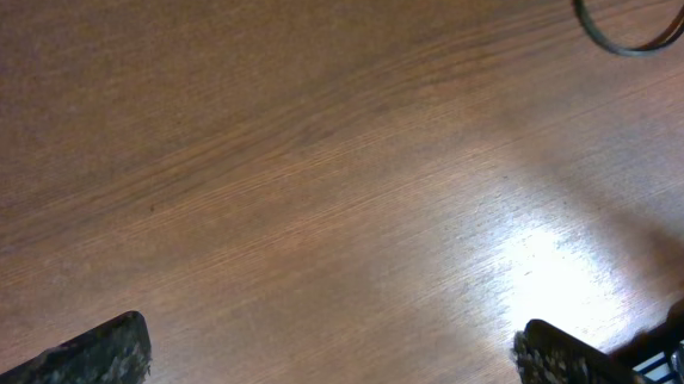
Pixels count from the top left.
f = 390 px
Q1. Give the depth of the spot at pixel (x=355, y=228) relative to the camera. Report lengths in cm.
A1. 33.4 centimeters from the camera.

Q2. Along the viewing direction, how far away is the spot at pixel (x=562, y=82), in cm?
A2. The camera is 36.3 centimeters from the spot at pixel (x=562, y=82).

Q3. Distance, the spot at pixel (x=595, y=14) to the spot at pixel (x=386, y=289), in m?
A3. That's roughly 0.323 meters.

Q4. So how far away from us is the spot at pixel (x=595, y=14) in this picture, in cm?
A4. Looks like 36.4 centimeters.

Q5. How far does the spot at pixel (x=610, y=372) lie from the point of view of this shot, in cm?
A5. Close to 6.8 centimeters.

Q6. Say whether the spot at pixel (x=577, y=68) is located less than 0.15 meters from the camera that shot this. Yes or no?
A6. No

